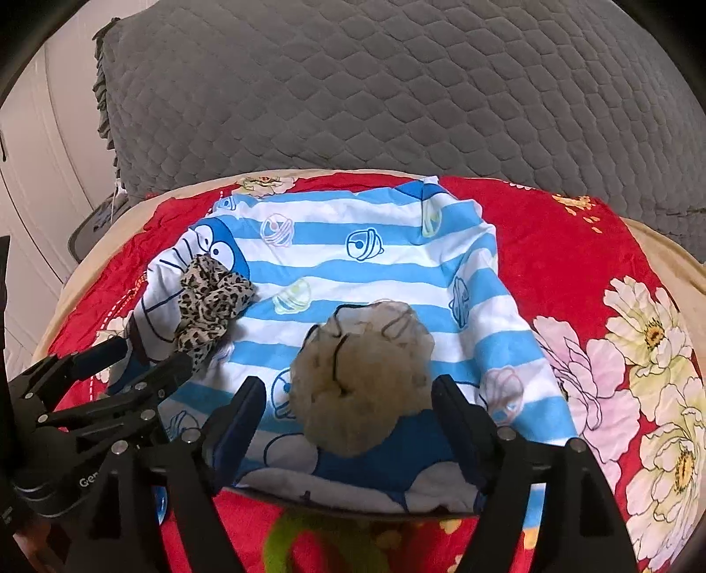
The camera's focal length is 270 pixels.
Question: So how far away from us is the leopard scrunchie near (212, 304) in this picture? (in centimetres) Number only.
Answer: 18.6

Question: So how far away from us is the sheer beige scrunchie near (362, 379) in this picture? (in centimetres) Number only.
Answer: 13.6

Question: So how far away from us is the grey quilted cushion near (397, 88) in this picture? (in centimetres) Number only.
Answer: 31.8

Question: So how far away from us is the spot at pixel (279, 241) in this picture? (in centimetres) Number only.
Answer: 25.5

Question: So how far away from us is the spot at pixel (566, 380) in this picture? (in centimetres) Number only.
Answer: 15.1

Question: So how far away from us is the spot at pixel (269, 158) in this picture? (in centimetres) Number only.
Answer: 43.3

